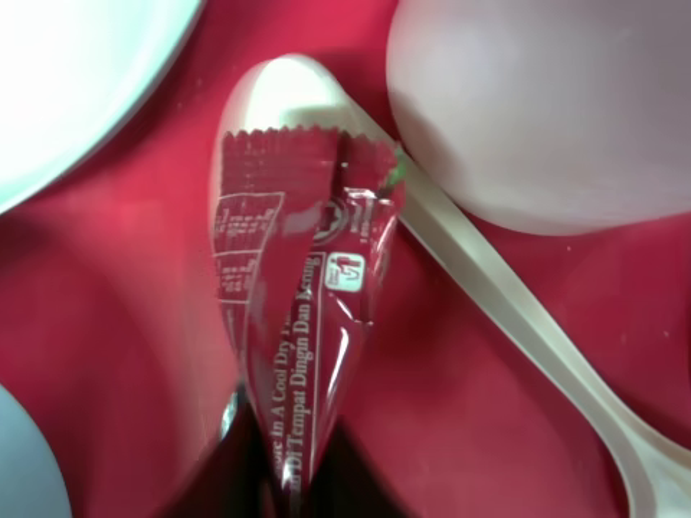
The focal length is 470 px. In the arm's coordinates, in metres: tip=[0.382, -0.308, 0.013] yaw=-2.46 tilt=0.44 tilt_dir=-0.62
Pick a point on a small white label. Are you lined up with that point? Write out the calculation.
Small white label: pixel (343, 279)
Where the gripper would land: (287, 425)
Offset right in the picture: about 0.011 m
Offset up in the picture: about 0.031 m
Picture right, in the arm's axes = (cos(yaw), sin(yaw)) = (cos(-2.46), sin(-2.46)) = (-0.777, -0.630)
Picture up, in the arm's axes = (-sin(yaw), cos(yaw)) = (0.630, -0.777)
Move = offset right * picture right + offset up * picture up = 0.011 * (-0.777, -0.630) + 0.031 * (0.630, -0.777) = (0.011, -0.031) m
Goal = tip + move = (0.382, -0.308) + (0.011, -0.031) = (0.393, -0.339) m
Distance to move = sqrt(0.011^2 + (-0.031)^2) = 0.033 m
Lined up (within 0.02 m)? 0.033 >= 0.02, so no
